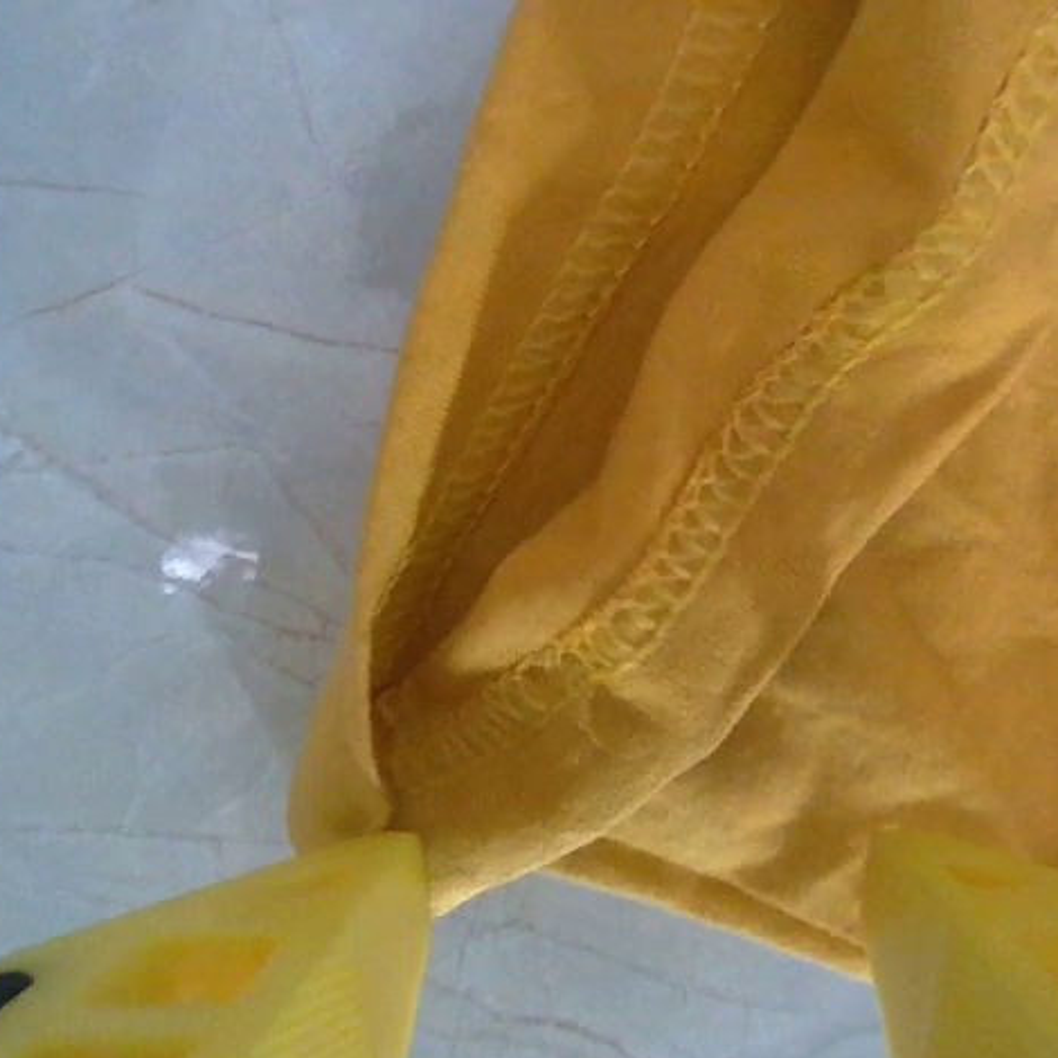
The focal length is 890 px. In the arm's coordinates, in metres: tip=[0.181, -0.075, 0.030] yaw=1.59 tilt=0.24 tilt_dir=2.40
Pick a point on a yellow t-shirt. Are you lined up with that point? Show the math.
Yellow t-shirt: at (879, 451)
Where the gripper would land: (628, 818)
Offset right in the image ≈ 0.023 m
Offset up in the image ≈ 0.045 m
Image right, in the arm's axes = (cos(yaw), sin(yaw)) = (cos(1.59), sin(1.59)) = (-0.019, 1.000)
Image up, in the arm's axes = (-sin(yaw), cos(yaw)) = (-1.000, -0.019)
Move = offset right * image right + offset up * image up = 0.023 * (-0.019, 1.000) + 0.045 * (-1.000, -0.019) = (-0.045, 0.022) m
New position = tip + move = (0.181, -0.075) + (-0.045, 0.022) = (0.136, -0.053) m
Length of the move = sqrt((-0.045)^2 + 0.022^2) = 0.050 m
Lined up (within 0.02 m)? 0.050 >= 0.02, so no
